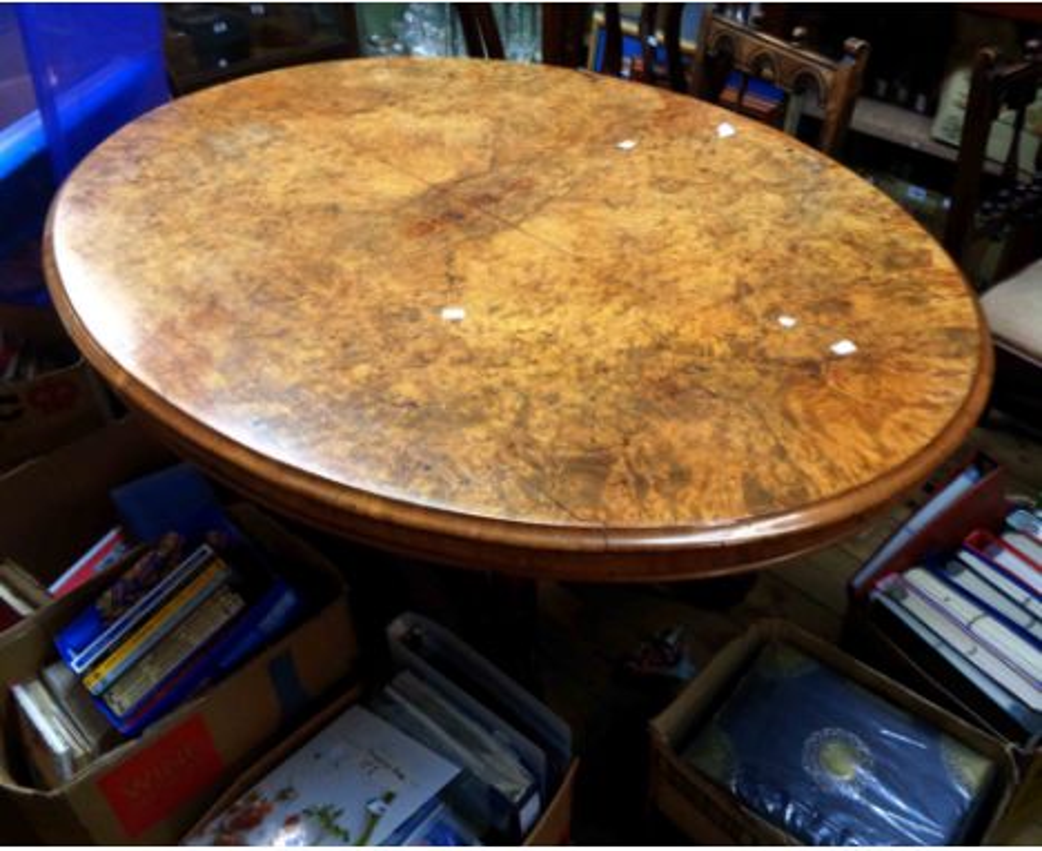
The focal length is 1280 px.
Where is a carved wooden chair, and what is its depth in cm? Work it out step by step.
Pixel: (780, 72)
Opposite edges: (700, 45), (856, 99)
Apparent span = √((856 - 700)² + (99 - 45)²) = 165 px
Physical span ≈ 38.0 cm
Depth = focal length · physical span / apparent span = 1280 · 38.0 / 165 = 294.8 cm
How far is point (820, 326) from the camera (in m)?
2.163
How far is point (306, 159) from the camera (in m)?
2.694
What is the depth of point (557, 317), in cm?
219.0
